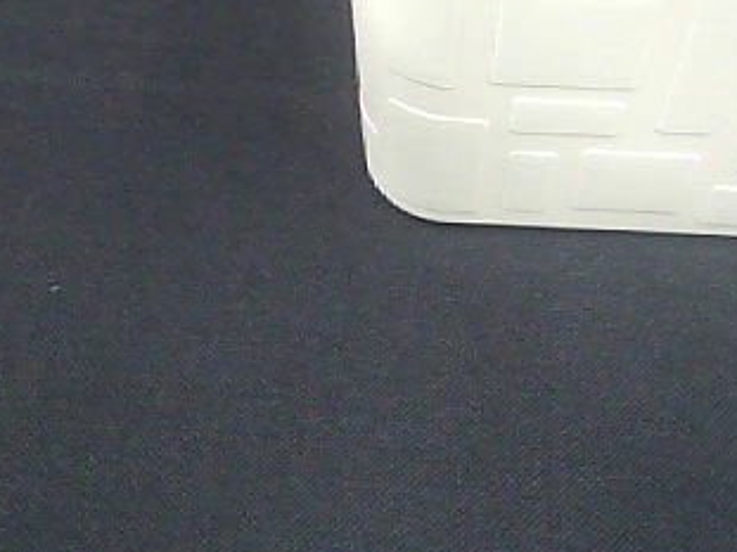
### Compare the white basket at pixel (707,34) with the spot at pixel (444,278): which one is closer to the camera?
The white basket at pixel (707,34)

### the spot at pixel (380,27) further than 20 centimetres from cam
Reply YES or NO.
YES

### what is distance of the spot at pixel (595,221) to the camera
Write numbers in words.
Forty-one centimetres

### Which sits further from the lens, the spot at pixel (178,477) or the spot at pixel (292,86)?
The spot at pixel (292,86)

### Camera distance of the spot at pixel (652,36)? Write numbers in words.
Thirty-three centimetres

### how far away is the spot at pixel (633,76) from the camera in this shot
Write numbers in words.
Thirty-five centimetres

